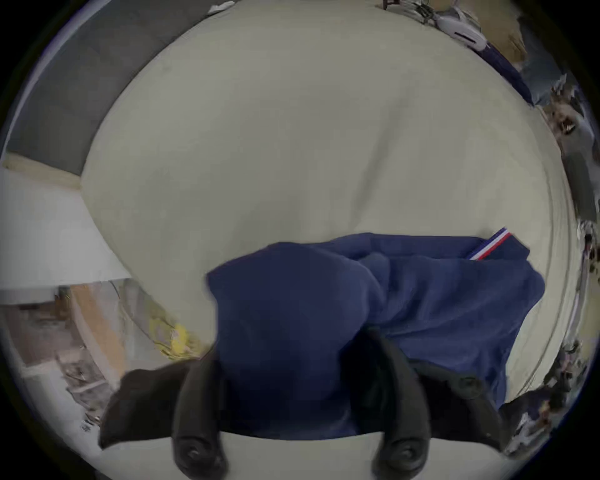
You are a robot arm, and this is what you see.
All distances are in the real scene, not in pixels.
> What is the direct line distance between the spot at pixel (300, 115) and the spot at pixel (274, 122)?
~2.8 cm
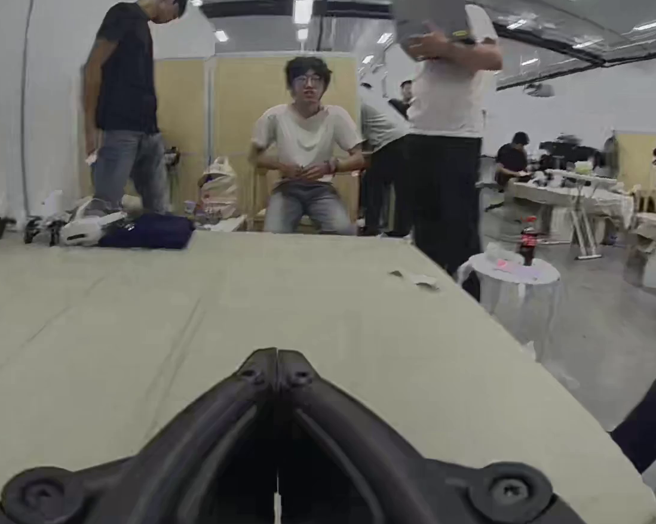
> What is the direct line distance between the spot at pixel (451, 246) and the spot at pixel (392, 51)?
~715.9 cm
